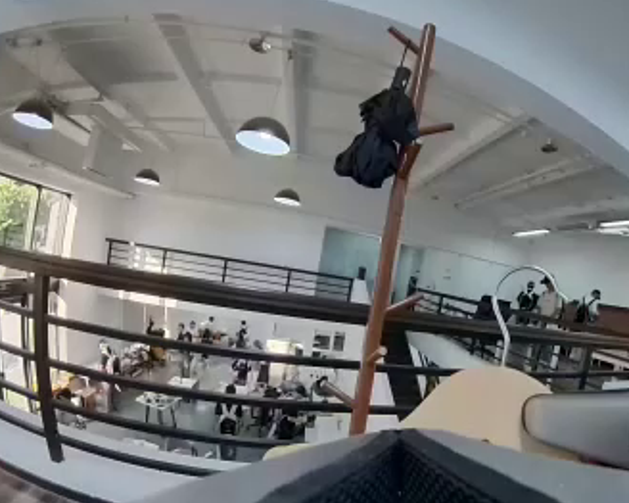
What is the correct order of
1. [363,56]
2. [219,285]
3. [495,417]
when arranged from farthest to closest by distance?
[363,56], [219,285], [495,417]

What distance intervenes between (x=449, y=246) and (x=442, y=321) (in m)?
6.101

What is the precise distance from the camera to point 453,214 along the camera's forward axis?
648.8 centimetres

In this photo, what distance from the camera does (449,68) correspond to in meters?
1.254

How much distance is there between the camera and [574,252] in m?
4.681

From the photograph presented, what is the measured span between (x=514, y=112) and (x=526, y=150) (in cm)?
103.8

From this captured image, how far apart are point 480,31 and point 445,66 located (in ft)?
0.789

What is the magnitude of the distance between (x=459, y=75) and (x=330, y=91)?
3386 mm

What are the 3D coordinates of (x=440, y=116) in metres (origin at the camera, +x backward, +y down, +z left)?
(-3.958, -2.110, -1.787)

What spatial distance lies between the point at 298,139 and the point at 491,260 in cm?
524.6

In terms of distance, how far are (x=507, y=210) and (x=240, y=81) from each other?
603.5 centimetres

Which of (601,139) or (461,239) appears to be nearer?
(601,139)

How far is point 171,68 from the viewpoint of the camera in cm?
381.5

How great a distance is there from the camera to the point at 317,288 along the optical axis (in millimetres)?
6649

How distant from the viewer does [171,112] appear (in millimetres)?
5094

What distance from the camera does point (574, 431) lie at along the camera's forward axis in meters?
0.085

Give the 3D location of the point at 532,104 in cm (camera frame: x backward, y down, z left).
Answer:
(-122.1, -85.3, -111.5)

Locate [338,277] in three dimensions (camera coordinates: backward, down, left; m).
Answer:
(-6.611, 0.585, -0.531)

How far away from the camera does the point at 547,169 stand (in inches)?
152.71

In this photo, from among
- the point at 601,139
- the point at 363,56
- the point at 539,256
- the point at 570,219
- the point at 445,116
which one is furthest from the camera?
the point at 539,256

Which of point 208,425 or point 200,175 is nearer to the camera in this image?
point 208,425

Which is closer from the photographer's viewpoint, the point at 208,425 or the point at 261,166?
the point at 208,425

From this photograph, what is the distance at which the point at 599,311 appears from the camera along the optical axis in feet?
12.217
